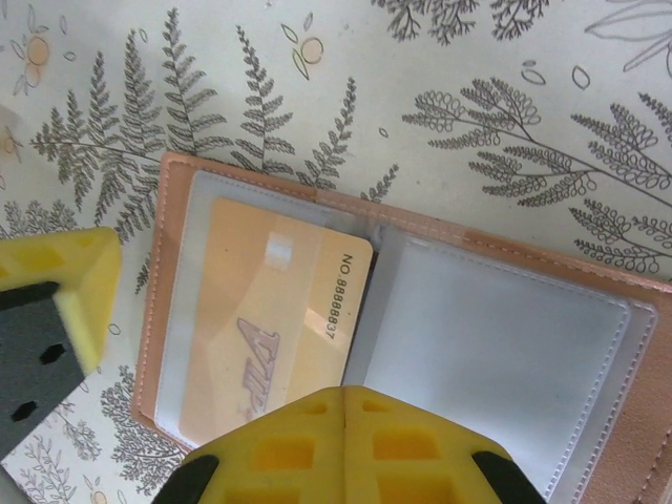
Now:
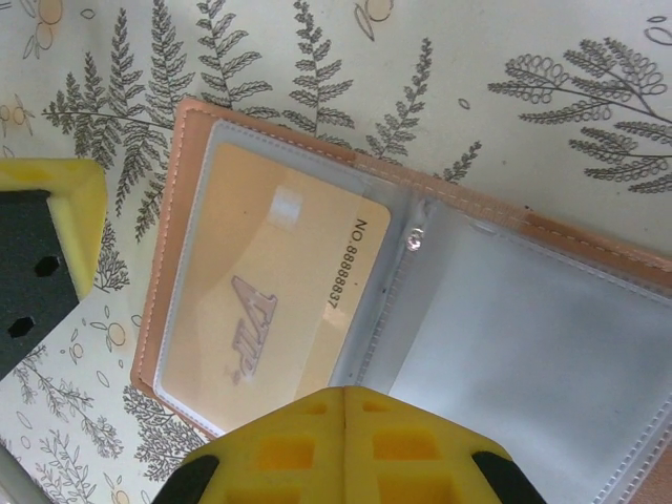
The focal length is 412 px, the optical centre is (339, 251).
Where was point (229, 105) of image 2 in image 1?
[190, 135]
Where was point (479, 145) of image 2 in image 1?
[397, 167]
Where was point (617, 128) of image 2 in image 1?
[506, 152]
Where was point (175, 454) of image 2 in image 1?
[148, 453]
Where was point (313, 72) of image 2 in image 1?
[260, 107]
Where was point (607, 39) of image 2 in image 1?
[493, 78]
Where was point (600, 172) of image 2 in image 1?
[494, 189]
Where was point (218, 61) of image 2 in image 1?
[181, 97]
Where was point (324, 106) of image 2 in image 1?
[270, 135]
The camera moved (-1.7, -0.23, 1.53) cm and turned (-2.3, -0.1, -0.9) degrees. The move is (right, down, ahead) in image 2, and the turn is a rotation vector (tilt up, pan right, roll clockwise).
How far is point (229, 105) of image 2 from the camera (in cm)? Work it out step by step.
In image 1: (190, 135)
Lens distortion: small
With the camera's turn undone = (190, 135) rotated by (2.3, 0.1, 0.9) degrees = (191, 115)
Shift in x = 191 - 229 = -38 px
Pixels from centre = 191 - 339 = -148 px
Depth = (focal length × move right - pixels from centre × move ahead) / shift = (412 × (-1.7) - (-148) × 1.53) / (-38) = (-700.4 - (-226.44)) / (-38) = -473.96 / (-38) = 12.5 cm
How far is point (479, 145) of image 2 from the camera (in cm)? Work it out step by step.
In image 1: (397, 167)
Lens distortion: small
With the camera's turn undone = (397, 167) rotated by (2.3, 0.1, 0.9) degrees = (400, 151)
Shift in x = 400 - 479 = -79 px
Pixels from centre = 400 - 339 = 61 px
Depth = (focal length × move right - pixels from centre × move ahead) / shift = (412 × (-1.7) - 61 × 1.53) / (-79) = (-700.4 - 93.33) / (-79) = -793.73 / (-79) = 10.0 cm
